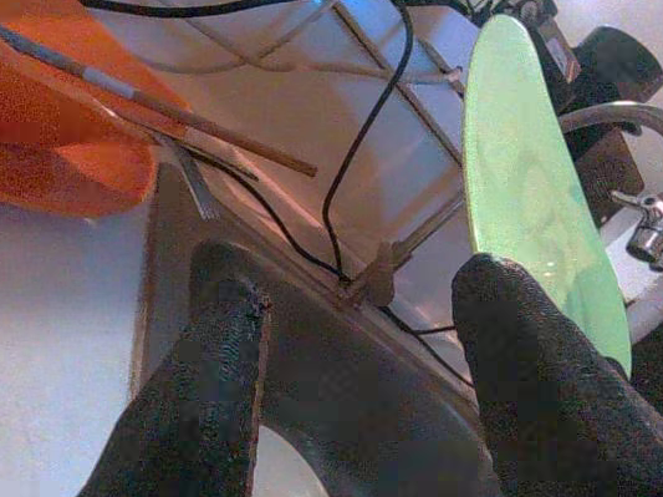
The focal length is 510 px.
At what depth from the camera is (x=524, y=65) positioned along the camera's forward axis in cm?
29.9

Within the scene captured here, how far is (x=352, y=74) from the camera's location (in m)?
0.484

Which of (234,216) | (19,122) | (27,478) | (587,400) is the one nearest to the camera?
(587,400)

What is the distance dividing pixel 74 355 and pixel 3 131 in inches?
4.46

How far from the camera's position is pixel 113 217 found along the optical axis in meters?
0.290

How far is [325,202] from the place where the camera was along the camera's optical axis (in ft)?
1.701

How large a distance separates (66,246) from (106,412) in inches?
3.64

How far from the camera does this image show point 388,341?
1.907 feet

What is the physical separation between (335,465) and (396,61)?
458 mm

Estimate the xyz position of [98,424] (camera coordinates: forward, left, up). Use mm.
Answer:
(173, 82, -62)

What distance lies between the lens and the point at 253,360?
79mm

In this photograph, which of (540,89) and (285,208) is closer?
(540,89)

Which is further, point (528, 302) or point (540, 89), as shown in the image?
point (540, 89)

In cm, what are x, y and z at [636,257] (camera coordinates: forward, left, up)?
(38.7, -23.3, -0.7)

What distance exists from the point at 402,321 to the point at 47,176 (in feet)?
1.659

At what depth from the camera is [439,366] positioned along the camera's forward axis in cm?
68.1

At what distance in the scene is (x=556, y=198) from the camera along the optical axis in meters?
0.305

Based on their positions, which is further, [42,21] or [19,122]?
[42,21]

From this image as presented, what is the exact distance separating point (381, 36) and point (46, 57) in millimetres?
303

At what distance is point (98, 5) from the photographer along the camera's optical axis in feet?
1.224

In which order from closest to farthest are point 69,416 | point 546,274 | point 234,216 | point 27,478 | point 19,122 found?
point 27,478 < point 69,416 < point 19,122 < point 546,274 < point 234,216

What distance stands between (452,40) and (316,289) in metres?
0.274

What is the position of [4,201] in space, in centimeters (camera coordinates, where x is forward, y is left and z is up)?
(19.8, 13.1, 1.9)
